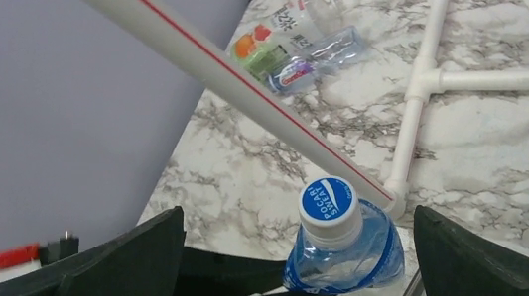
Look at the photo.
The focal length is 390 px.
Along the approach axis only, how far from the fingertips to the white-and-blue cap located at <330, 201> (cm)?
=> Approx. 2.5 cm.
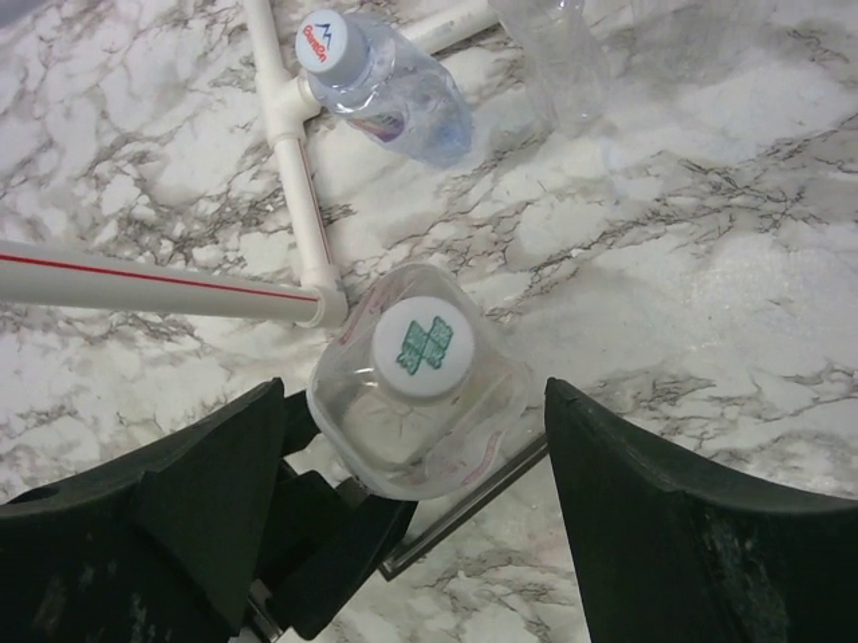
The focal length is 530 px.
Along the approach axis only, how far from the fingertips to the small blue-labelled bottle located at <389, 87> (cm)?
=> Approx. 20.0 cm.
